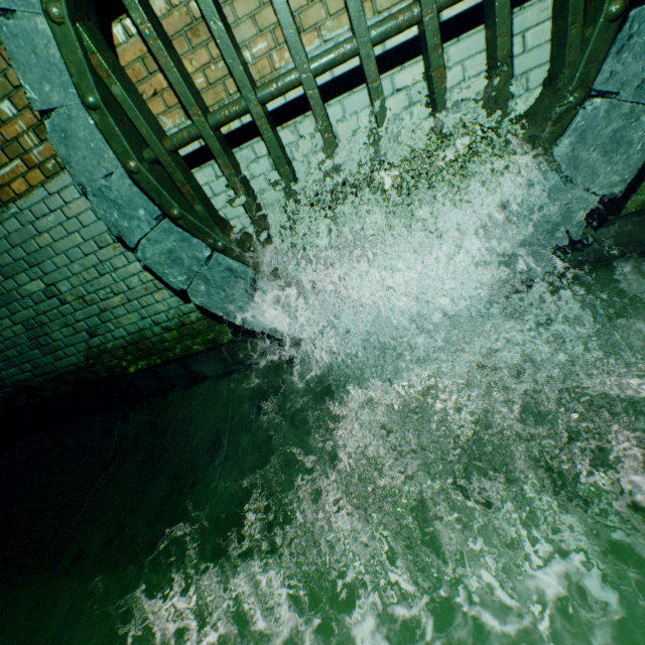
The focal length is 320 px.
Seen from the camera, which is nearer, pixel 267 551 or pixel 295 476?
pixel 267 551

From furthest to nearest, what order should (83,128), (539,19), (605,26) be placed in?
(83,128)
(539,19)
(605,26)

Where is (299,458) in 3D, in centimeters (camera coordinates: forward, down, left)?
(214, 90, 15)

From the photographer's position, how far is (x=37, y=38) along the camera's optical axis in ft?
5.47

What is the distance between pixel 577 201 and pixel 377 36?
1.39 m

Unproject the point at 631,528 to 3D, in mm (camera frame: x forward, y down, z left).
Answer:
(1343, 858, -1286)

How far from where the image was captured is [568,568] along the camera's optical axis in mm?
1312

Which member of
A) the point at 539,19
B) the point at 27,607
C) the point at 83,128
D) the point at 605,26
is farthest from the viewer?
the point at 27,607

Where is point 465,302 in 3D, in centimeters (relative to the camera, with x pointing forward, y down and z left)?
(219, -13, -97)

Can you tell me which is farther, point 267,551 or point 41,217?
point 41,217

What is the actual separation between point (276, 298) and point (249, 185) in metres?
0.76

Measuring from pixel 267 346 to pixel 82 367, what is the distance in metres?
2.00

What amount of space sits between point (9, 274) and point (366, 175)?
10.1ft

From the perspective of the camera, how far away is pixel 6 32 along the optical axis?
1.66 m

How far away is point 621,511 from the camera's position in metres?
1.32

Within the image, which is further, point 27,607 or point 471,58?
point 27,607

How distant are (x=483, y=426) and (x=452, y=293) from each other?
0.86 metres

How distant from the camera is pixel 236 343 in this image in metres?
2.79

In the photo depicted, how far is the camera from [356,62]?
1846 millimetres

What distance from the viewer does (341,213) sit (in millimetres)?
2092

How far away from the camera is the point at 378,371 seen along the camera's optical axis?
2.34m

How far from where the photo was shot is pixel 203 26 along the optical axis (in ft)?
5.95

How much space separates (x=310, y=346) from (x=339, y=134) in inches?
61.2
